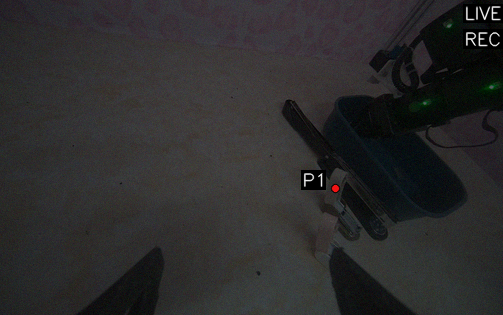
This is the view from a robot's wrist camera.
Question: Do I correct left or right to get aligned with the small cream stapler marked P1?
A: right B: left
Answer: A

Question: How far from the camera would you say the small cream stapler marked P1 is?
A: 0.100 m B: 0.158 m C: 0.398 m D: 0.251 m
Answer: D

